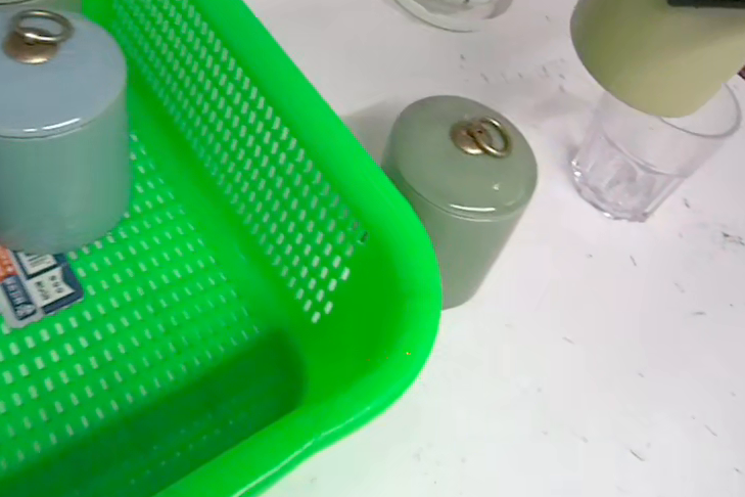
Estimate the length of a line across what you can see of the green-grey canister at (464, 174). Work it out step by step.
Physical size ~ 8.4 cm
Edge pixels: (431, 97), (498, 254)
Apparent size = sqrt((498 - 431)**2 + (254 - 97)**2) = 171 px
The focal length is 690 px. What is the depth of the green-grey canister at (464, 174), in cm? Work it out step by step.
Depth = focal length * physical size / apparent size = 690 * 8.4 / 171 = 33.9 cm
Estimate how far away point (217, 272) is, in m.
0.368
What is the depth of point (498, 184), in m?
0.337
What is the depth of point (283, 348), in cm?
34.8
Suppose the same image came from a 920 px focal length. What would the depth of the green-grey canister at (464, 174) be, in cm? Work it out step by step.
Depth = focal length * physical size / apparent size = 920 * 8.4 / 171 = 45.2 cm
